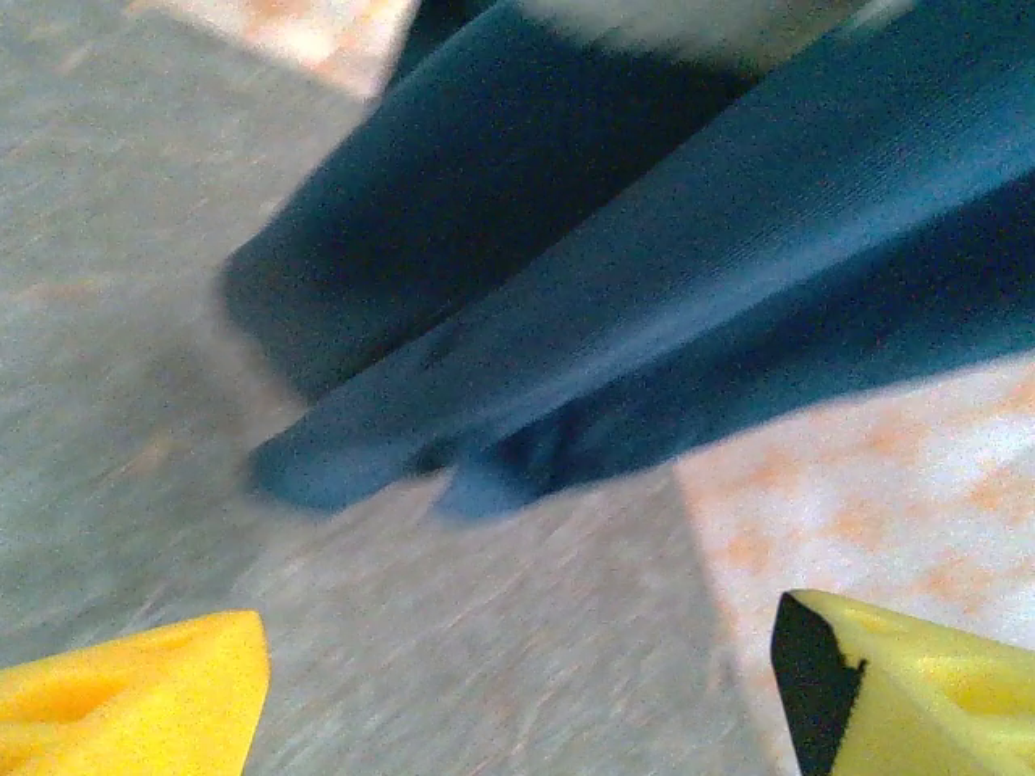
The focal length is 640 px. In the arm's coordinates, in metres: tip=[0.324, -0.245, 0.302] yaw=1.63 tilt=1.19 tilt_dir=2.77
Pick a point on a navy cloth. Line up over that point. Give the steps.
Navy cloth: pixel (752, 259)
Where the gripper would land: (28, 725)
Offset right in the picture ≈ 0.022 m
Offset up in the picture ≈ 0.061 m
Picture right, in the arm's axes = (cos(yaw), sin(yaw)) = (cos(1.63), sin(1.63)) = (-0.059, 0.998)
Picture up, in the arm's axes = (-sin(yaw), cos(yaw)) = (-0.998, -0.059)
Move = offset right × picture right + offset up × picture up = 0.022 × (-0.059, 0.998) + 0.061 × (-0.998, -0.059) = (-0.062, 0.018) m
New position = tip + move = (0.324, -0.245) + (-0.062, 0.018) = (0.262, -0.227) m
Distance to move = √((-0.062)² + 0.018²) = 0.065 m
Already lined up (within 0.02 m)? 0.065 ≥ 0.02, so no
